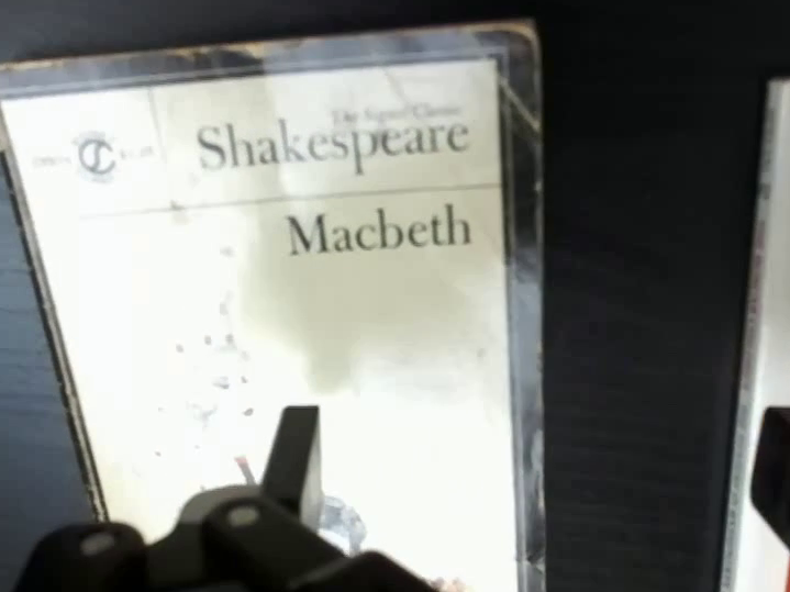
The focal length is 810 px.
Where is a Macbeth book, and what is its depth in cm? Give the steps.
Position in the image: (277, 187)
Edge pixels: (56, 355), (540, 318)
Span in the image = √((540 - 56)² + (355 - 318)²) = 485 px
True span ≈ 11.3 cm
Depth = focal length × true span / span in the image = 810 × 11.3 / 485 = 18.9 cm
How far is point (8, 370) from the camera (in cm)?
19.4
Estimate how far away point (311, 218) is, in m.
0.177
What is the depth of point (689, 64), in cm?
17.3
